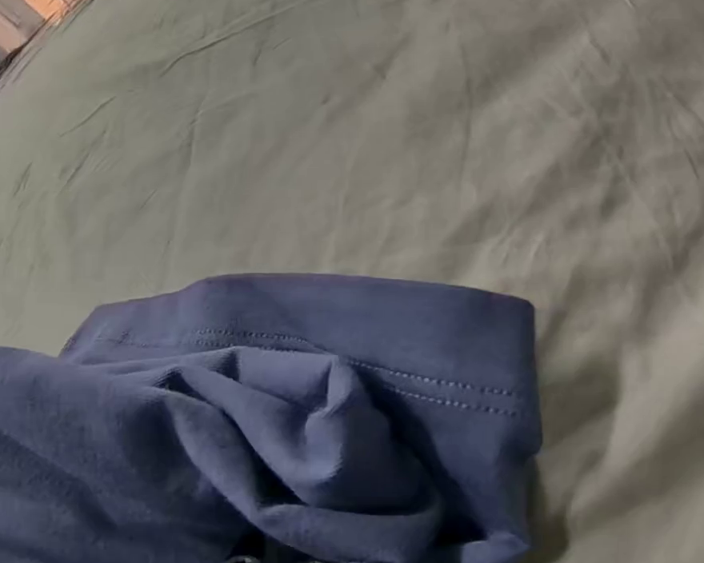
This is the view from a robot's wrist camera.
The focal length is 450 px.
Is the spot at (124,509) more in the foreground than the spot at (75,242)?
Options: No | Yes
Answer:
Yes
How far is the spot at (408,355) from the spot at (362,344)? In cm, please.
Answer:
1.1 cm
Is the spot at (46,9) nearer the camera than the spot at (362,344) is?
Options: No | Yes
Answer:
No
